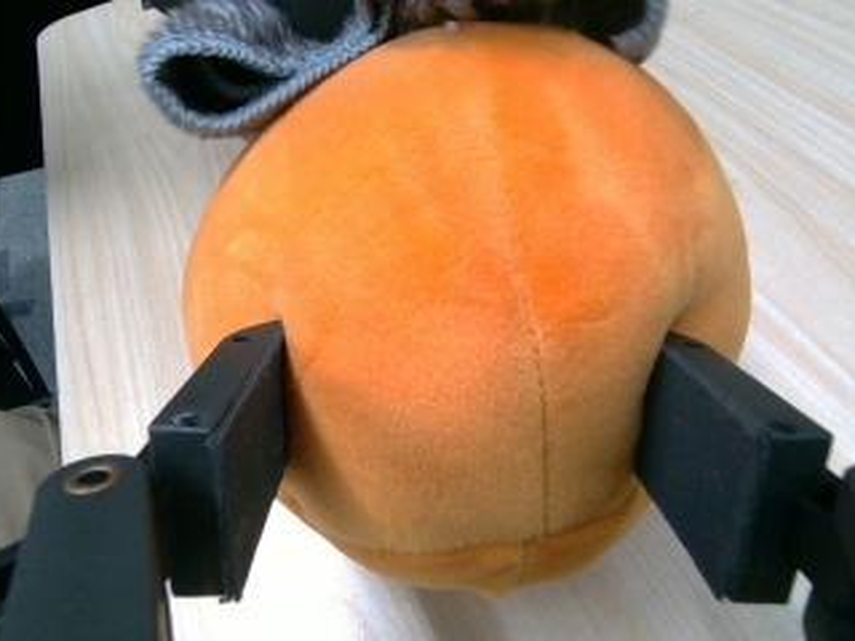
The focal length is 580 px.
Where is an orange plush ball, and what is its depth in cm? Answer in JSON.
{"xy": [476, 281], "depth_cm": 7.8}
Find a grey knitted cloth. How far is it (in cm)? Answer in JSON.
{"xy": [236, 62], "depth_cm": 12.2}
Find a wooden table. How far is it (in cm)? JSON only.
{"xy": [850, 172], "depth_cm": 21.3}
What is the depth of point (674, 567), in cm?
14.5
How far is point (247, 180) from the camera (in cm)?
10.4
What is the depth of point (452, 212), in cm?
8.1
